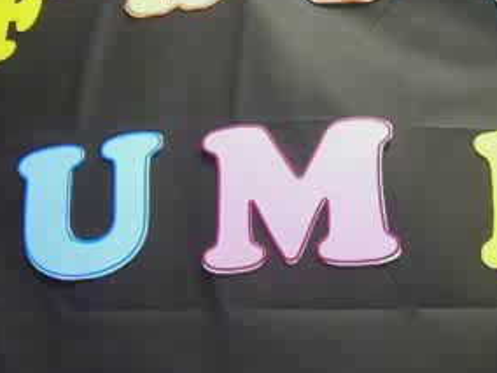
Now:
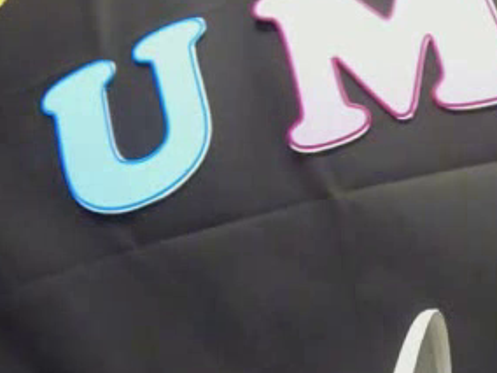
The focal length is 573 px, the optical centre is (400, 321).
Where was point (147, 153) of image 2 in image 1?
[93, 237]
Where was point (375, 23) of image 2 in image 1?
[288, 178]
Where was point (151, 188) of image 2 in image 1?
[89, 266]
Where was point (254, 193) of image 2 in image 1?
[166, 292]
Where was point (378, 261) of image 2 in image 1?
[247, 366]
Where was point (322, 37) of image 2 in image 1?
[246, 181]
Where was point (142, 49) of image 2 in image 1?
[109, 147]
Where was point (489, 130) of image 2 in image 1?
[351, 283]
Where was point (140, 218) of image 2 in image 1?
[75, 287]
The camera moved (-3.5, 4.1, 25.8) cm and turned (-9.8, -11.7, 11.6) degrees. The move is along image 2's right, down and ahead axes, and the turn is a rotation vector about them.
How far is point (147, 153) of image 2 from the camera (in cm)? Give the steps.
Match in image 1: (93, 237)
Lens distortion: too large to triangulate
Estimated depth ≈ 78.5 cm
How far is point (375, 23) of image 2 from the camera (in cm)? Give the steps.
Match in image 1: (288, 178)
Lens distortion: too large to triangulate
Estimated depth ≈ 71.9 cm
